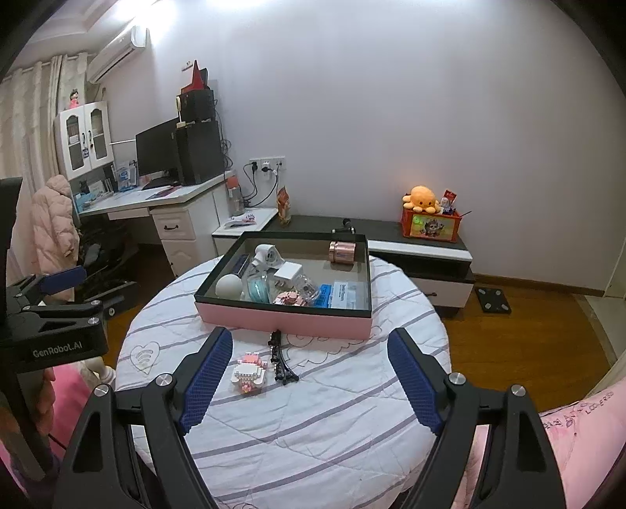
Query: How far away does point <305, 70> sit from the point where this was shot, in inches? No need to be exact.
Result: 41 in
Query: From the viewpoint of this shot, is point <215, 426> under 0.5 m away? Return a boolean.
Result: True
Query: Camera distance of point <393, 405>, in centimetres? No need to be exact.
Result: 25 cm
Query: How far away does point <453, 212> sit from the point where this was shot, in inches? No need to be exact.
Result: 46 in
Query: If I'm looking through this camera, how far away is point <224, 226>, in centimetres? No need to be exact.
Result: 139 cm
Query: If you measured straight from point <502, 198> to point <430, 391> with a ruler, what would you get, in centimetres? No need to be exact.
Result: 169 cm
